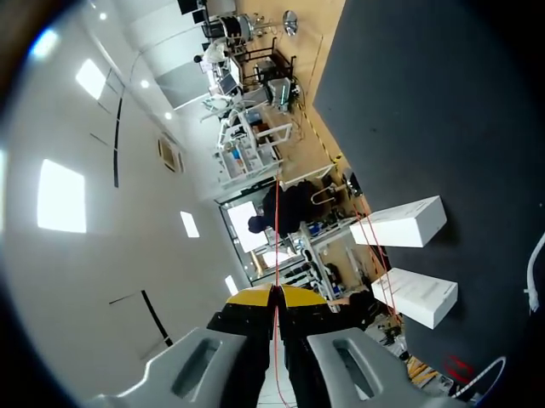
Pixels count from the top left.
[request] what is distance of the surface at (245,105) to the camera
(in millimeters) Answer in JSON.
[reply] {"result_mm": 2407}
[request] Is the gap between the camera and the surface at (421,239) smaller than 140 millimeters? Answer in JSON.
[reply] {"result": false}
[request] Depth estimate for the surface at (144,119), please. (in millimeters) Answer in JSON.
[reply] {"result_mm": 2560}
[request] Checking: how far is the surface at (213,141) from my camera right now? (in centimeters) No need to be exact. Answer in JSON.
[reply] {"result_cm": 481}
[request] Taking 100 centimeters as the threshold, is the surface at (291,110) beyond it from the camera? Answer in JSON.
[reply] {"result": true}
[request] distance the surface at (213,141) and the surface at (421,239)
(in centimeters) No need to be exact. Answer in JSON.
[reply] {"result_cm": 543}
